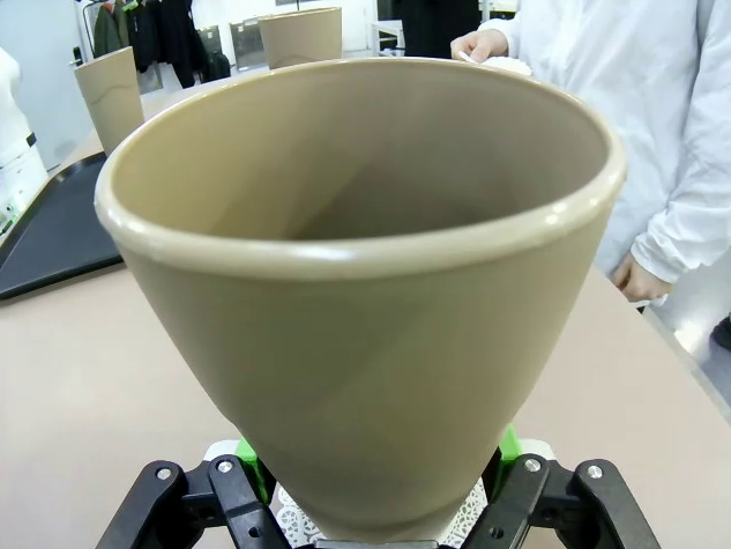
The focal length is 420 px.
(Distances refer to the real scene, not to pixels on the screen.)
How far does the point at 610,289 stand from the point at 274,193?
23.9 centimetres

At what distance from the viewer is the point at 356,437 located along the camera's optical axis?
0.220 ft

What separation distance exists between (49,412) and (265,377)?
9.60 inches

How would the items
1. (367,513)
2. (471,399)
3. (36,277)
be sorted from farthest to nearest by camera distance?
1. (36,277)
2. (367,513)
3. (471,399)

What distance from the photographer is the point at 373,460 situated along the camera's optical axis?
73mm

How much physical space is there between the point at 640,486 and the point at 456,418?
15.5 centimetres

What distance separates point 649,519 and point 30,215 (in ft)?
2.183

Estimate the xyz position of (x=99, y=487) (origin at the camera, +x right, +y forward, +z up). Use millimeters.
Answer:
(-138, 166, -108)

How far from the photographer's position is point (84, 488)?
16.4 cm

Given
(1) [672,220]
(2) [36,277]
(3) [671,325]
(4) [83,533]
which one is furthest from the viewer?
(3) [671,325]

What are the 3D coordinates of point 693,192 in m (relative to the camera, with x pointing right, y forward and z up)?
(0.392, 0.386, 0.103)

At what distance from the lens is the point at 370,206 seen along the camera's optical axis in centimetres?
11.4

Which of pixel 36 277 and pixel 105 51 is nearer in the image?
pixel 36 277

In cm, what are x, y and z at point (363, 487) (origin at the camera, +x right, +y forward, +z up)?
(-0.1, 8.3, -4.6)

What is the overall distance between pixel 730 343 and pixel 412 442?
6.154ft

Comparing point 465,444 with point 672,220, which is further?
point 672,220

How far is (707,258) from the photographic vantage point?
407 millimetres

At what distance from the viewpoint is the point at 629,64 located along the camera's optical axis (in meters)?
0.383

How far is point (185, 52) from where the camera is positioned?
3.131m

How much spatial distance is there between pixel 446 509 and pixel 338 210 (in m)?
0.091

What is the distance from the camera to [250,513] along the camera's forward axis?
0.082 meters

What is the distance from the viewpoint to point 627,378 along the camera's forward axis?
19.4 cm

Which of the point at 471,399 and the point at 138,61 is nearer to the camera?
the point at 471,399
